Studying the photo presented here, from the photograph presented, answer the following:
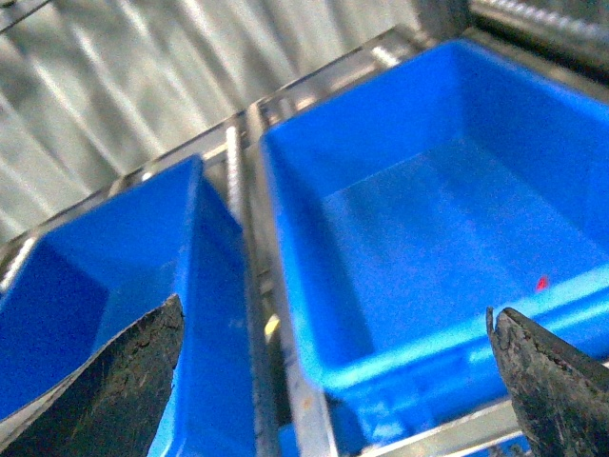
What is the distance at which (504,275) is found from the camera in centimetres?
45.1

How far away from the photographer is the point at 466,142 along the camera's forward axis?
0.637 m

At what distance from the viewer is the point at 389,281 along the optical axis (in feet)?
1.695

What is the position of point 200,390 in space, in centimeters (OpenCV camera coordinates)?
(-10.2, 15.5, 37.0)

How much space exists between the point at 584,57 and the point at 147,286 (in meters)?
0.914

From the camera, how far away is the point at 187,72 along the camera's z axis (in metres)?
1.121

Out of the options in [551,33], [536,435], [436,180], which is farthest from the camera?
[551,33]

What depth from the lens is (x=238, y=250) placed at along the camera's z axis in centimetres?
64.6

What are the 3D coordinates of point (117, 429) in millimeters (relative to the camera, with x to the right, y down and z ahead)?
(-36, 38, 72)

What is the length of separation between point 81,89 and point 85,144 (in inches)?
6.62

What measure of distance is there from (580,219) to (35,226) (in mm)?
1505

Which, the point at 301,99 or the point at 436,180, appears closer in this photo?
the point at 436,180

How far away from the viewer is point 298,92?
1.122 m

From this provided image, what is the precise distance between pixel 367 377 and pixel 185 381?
183 mm

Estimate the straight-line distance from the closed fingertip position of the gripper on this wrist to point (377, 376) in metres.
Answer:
0.185

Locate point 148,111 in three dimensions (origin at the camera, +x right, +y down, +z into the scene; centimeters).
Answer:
(-48.0, -37.2, 116.2)

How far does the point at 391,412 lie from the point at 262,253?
433mm

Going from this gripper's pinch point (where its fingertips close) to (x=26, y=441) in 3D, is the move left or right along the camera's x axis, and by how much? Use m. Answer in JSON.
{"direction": "left", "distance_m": 0.050}

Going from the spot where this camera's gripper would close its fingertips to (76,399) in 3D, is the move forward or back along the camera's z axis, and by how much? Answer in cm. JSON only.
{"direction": "back", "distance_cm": 3.6}

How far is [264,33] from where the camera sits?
43.10 inches

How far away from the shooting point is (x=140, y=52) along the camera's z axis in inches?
42.23

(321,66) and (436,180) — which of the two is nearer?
(436,180)

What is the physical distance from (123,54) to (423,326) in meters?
1.093

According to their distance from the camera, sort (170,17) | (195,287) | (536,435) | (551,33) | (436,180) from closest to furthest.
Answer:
(536,435) → (195,287) → (436,180) → (551,33) → (170,17)

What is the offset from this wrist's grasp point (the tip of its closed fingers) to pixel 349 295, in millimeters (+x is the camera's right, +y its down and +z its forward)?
(54, 65, 424)

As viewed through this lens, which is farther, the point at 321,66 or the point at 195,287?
the point at 321,66

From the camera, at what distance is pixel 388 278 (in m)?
0.521
